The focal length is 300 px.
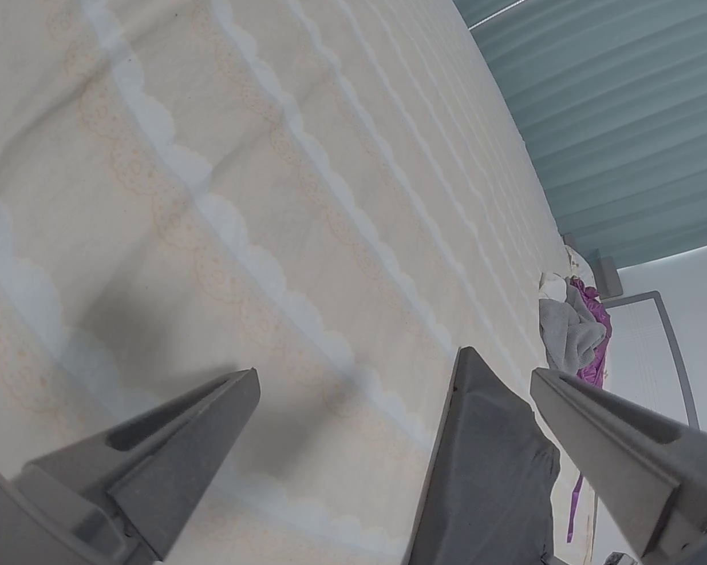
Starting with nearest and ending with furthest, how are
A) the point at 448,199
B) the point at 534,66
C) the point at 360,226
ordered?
the point at 360,226 → the point at 448,199 → the point at 534,66

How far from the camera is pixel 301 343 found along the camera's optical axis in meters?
0.15

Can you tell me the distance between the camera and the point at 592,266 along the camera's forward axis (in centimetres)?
151.7

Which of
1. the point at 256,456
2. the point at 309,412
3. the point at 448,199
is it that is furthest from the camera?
the point at 448,199

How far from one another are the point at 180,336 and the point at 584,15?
173.5cm

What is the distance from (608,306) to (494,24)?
163.0 cm

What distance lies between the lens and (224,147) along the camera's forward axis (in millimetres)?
128

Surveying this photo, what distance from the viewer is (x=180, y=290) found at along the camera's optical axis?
0.11 metres

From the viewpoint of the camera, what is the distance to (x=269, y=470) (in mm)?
120

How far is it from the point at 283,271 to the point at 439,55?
1.637 feet

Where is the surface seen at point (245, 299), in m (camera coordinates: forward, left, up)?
(0.129, 0.047, -0.008)

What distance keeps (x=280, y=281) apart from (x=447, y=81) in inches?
17.73

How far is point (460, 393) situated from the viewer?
0.749 ft

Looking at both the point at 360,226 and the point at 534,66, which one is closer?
the point at 360,226

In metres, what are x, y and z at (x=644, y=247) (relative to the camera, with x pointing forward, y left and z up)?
(1.287, -1.769, 0.141)

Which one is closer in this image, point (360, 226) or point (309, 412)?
point (309, 412)

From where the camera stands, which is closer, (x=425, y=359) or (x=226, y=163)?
(x=226, y=163)

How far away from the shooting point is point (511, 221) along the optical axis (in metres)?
0.49

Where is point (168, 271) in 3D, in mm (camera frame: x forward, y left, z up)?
(107, 72, 2)

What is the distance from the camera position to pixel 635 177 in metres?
1.08

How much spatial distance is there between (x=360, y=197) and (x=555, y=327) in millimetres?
496

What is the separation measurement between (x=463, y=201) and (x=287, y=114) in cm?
24.2

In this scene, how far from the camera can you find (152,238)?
0.10m
